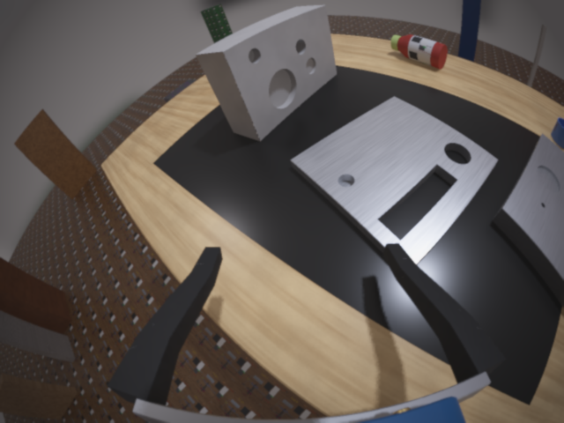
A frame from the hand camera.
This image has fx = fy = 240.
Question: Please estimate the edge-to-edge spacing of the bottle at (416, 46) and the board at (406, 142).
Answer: 14.5cm

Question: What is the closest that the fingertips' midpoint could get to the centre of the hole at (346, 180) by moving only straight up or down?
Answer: 8.3cm

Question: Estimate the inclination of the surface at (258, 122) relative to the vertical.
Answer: 0 degrees

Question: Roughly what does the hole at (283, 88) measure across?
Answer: 5.0cm

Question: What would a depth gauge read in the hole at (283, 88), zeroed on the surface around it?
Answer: 0.9cm

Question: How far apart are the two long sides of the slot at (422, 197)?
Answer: 2.5cm

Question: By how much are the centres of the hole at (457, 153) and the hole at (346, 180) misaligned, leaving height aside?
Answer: 11.9cm

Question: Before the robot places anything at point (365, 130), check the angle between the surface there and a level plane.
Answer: 0 degrees

